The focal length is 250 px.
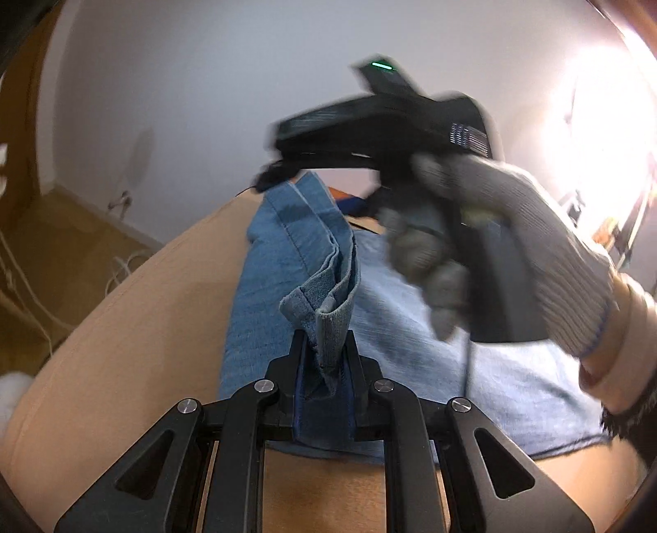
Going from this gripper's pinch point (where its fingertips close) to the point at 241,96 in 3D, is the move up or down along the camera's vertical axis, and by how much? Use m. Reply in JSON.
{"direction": "up", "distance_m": 0.338}

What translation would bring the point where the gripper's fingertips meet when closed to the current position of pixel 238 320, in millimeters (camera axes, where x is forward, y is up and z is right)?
(7, 7, -49)

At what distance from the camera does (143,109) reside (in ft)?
1.169

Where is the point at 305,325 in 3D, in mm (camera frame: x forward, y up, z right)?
(112, -24, -9)

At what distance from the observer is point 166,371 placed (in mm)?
113

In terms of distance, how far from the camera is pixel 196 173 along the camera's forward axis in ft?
1.438

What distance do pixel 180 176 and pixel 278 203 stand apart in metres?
0.411

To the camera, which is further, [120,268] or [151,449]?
[120,268]

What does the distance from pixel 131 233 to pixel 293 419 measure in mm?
743

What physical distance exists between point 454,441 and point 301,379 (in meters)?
0.054

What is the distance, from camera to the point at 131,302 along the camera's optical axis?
140 mm

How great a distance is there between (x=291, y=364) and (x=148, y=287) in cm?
14.0

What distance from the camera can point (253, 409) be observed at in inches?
2.52

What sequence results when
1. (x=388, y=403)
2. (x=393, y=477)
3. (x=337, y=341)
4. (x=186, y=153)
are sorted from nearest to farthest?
1. (x=393, y=477)
2. (x=388, y=403)
3. (x=337, y=341)
4. (x=186, y=153)

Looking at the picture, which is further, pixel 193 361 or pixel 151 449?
pixel 193 361

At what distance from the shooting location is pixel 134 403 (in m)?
0.089

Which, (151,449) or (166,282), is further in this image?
(166,282)

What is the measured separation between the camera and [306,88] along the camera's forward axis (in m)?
0.321

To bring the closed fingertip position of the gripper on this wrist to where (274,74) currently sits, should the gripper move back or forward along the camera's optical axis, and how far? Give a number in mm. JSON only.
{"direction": "forward", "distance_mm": 181}

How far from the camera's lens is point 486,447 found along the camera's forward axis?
47 millimetres

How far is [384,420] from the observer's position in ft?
0.212

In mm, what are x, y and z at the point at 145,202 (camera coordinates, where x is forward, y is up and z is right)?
(497, 176, -448)

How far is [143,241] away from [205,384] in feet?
2.083

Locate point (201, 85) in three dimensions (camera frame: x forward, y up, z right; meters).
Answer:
(0.328, 0.345, -0.227)

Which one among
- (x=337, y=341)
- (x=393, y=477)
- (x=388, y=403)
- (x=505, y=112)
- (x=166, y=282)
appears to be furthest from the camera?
(x=505, y=112)

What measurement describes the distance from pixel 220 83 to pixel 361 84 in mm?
247

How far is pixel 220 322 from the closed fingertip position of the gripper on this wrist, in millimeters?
76
